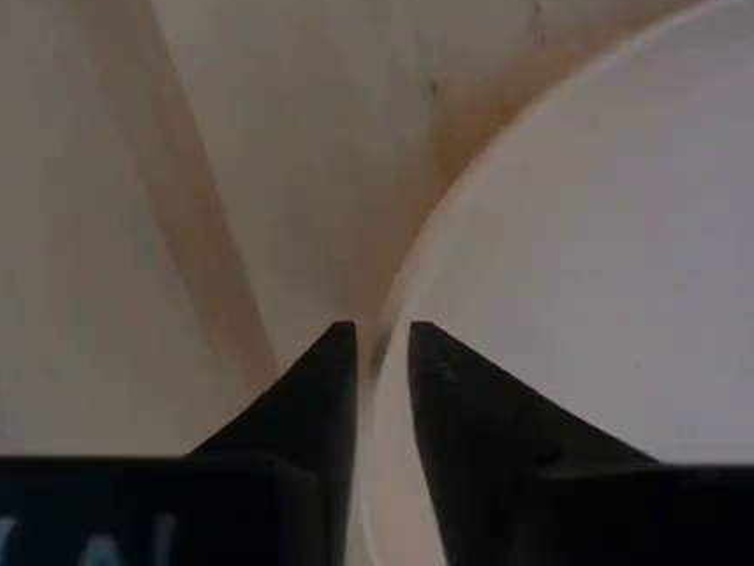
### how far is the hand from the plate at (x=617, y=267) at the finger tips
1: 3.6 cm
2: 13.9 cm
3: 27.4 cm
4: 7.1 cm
4

